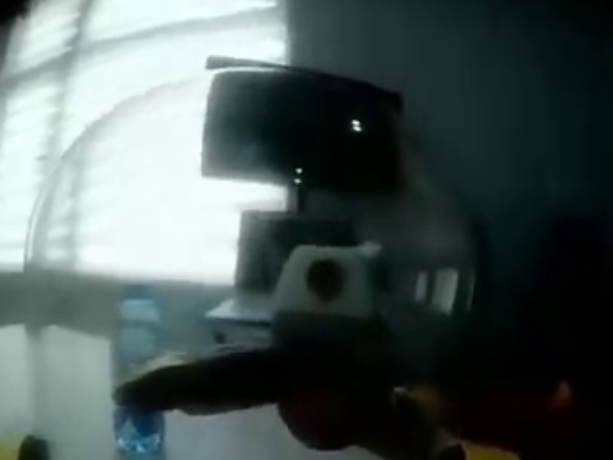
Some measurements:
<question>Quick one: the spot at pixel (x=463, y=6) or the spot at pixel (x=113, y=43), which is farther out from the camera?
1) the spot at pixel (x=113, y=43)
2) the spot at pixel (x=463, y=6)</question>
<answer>1</answer>
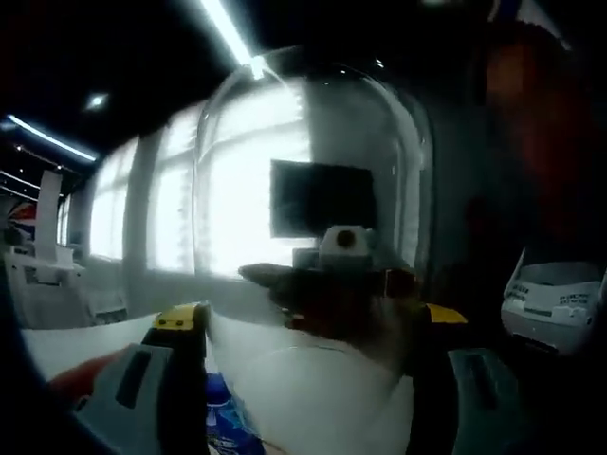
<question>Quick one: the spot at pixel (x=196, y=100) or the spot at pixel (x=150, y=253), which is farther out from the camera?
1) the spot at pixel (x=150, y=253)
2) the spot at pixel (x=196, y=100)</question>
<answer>2</answer>
